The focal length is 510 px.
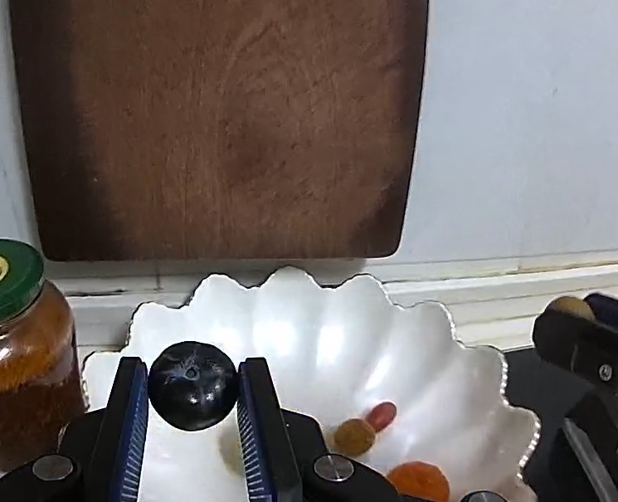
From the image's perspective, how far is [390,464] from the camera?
328mm

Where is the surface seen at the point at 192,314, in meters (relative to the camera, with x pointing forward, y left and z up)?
(0.371, 0.086, -0.047)

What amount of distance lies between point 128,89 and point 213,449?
9.60 inches

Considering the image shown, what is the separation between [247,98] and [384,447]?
0.254 meters

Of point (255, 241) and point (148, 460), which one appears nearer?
point (148, 460)

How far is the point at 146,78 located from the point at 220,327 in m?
0.192

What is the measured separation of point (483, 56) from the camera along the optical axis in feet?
1.184

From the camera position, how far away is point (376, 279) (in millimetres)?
447

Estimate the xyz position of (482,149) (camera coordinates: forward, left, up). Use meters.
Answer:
(0.403, -0.147, 0.081)

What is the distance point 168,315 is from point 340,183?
15.5 centimetres

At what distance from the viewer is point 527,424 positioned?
288 mm

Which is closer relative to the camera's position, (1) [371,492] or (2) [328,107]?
(1) [371,492]

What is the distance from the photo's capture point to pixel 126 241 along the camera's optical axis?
345 mm

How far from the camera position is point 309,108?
32.4 centimetres

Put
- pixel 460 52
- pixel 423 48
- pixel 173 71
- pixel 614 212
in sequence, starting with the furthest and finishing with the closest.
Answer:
pixel 614 212 → pixel 460 52 → pixel 423 48 → pixel 173 71

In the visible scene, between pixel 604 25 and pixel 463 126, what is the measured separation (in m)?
0.175

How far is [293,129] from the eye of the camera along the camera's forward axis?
0.329m

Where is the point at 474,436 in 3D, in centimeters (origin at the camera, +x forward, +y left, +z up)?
(32.4, -11.8, -12.4)

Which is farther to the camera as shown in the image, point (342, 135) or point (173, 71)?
point (342, 135)

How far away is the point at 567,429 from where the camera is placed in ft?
1.169

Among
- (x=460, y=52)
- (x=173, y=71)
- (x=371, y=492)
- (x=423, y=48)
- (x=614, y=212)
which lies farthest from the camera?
(x=614, y=212)

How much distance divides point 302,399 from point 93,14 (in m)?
0.303

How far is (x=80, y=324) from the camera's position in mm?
395
